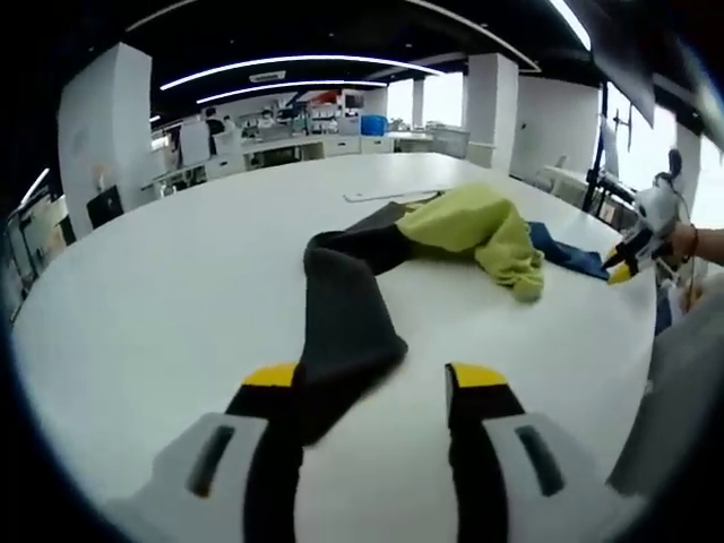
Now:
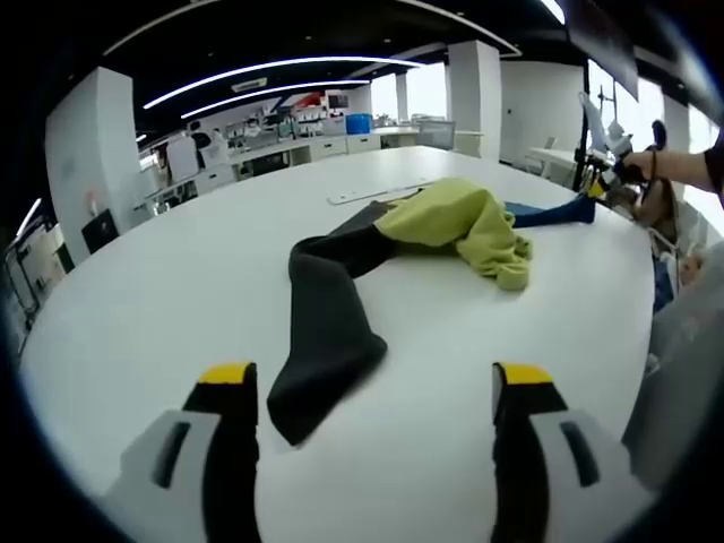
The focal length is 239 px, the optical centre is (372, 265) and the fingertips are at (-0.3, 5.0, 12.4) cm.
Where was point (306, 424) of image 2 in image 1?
[321, 423]
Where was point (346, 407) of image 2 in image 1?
[364, 407]
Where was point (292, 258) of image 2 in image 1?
[308, 251]
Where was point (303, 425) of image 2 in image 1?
[319, 424]
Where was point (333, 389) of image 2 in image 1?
[351, 388]
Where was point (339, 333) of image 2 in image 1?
[359, 331]
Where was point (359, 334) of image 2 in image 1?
[380, 333]
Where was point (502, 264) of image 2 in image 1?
[520, 274]
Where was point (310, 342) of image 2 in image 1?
[327, 339]
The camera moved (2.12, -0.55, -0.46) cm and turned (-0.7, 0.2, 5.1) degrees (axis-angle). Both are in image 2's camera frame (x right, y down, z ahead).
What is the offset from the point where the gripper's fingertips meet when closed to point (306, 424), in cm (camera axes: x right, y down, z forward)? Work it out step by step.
In image 1: (321, 423)
Lens distortion: too large to triangulate
Depth ≈ 13.5 cm
Right of the camera ≈ -4.6 cm
Down from the camera ≈ 11.1 cm
Offset = (right, down, depth) - fingertips = (-4.6, 11.1, 13.5) - (-0.3, 5.0, 12.4) = (-4.3, 6.1, 1.1) cm
Would the fingertips close on that exact spot? no
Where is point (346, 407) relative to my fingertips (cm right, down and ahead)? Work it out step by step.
In image 1: (364, 407)
Lens distortion: too large to triangulate
Depth ≈ 15.3 cm
Right of the camera ≈ -1.9 cm
Down from the camera ≈ 10.4 cm
Offset = (right, down, depth) - fingertips = (-1.9, 10.4, 15.3) - (-0.3, 5.0, 12.4) = (-1.6, 5.4, 2.9) cm
Would the fingertips close on that exact spot? no
